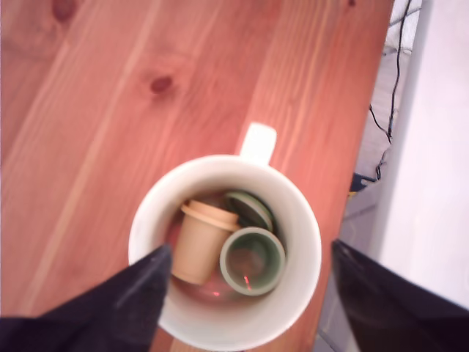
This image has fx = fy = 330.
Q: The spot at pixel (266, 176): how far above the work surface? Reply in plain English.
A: Measured up from the work surface, the spot at pixel (266, 176) is at 2.9 inches.
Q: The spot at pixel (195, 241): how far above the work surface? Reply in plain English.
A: Relative to the work surface, the height of the spot at pixel (195, 241) is 1.3 inches.
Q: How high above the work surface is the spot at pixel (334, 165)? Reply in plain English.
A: Relative to the work surface, the height of the spot at pixel (334, 165) is 0.0 inches.
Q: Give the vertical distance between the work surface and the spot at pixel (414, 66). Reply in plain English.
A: Relative to the work surface, the height of the spot at pixel (414, 66) is 0.0 inches.
